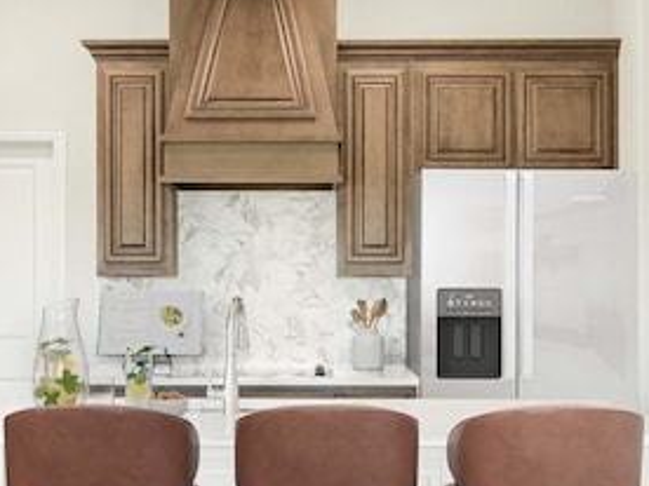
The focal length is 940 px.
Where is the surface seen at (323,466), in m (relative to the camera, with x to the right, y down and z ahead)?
(0.00, 0.53, 2.23)

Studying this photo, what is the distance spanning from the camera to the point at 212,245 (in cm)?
498

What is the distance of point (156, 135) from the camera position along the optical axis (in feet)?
15.2

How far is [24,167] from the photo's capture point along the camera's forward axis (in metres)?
5.04

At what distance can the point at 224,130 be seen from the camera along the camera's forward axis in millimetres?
4423

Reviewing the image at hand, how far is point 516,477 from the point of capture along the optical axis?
2.22m

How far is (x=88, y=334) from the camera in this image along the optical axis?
192 inches

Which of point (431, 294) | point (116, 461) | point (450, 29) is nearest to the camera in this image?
point (116, 461)

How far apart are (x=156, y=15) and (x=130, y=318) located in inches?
63.2

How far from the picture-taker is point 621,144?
4651mm

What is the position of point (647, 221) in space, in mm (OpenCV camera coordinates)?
(1493, -94, 4393)

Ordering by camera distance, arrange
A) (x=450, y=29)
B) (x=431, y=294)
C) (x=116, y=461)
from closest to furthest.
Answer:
(x=116, y=461) → (x=431, y=294) → (x=450, y=29)

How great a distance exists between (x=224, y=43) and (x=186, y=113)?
15.1 inches

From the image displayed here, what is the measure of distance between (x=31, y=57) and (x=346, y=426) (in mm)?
3481

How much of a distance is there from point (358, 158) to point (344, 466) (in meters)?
2.64

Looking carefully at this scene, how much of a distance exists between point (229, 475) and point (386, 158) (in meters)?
2.35

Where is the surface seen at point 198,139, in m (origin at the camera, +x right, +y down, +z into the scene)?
(-0.58, -0.48, 4.40)

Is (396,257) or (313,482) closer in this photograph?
(313,482)

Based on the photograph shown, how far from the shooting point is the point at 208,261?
4976 mm

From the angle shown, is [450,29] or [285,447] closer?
[285,447]

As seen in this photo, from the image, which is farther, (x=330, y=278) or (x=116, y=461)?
(x=330, y=278)

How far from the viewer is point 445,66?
4706mm

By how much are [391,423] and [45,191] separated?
3.29 m
